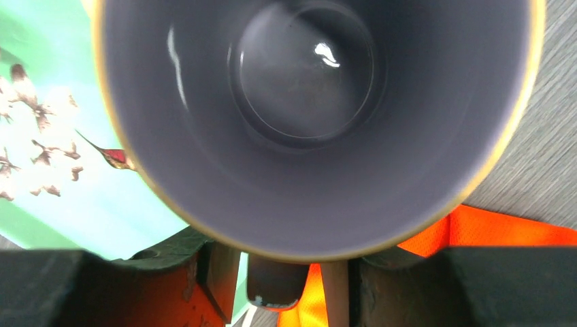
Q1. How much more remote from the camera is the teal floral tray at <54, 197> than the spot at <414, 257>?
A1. Estimated 5.2 in.

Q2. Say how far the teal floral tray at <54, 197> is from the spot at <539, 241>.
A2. Straight line: 12.0 in.

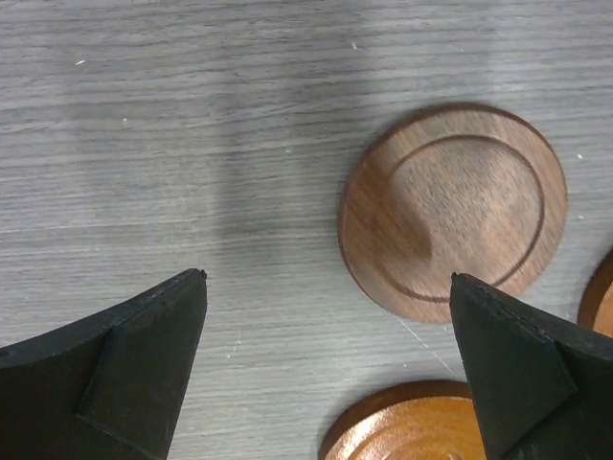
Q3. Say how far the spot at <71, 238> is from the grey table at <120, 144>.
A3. Straight line: 1.7 in.

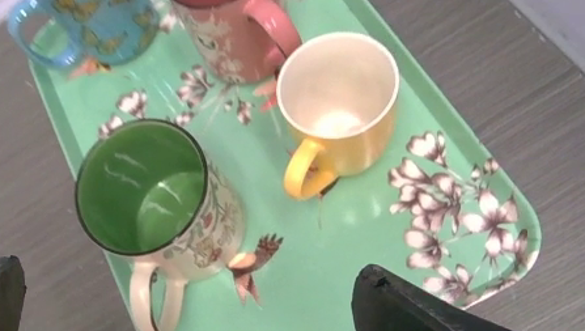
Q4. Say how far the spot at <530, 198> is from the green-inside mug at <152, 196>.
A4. Straight line: 11.7 in.

